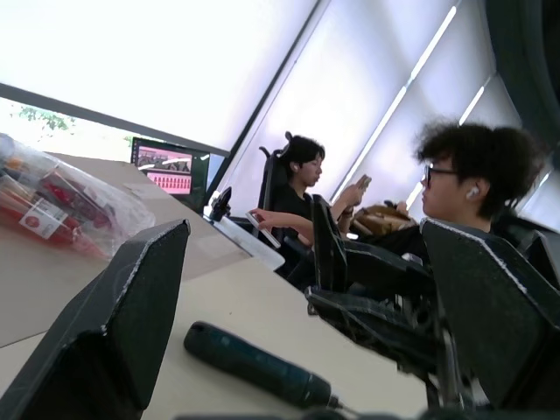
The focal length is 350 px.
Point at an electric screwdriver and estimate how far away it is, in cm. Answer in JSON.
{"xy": [253, 367], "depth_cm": 37.1}
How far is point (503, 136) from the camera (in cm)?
77.6
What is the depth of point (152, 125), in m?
1.086
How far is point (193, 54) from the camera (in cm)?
110.6
